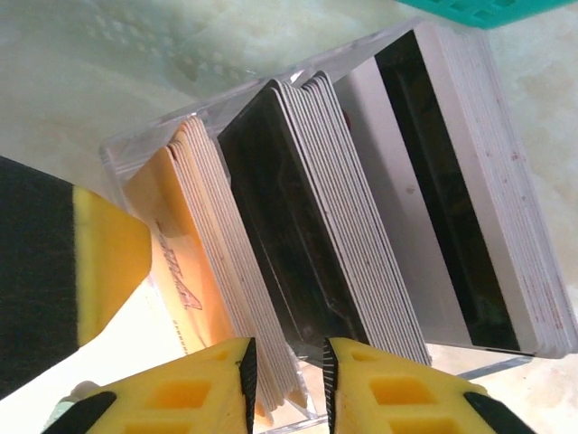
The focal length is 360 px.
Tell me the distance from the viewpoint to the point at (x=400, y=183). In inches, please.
Roughly 3.9 in.
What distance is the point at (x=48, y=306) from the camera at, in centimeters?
Roughly 7.0 cm.
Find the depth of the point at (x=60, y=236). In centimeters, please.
Roughly 7.1 cm.
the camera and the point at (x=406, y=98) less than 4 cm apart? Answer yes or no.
No.
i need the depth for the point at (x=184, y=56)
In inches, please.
Roughly 6.0 in.
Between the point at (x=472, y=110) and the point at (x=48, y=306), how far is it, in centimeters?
Roughly 10.2 cm.
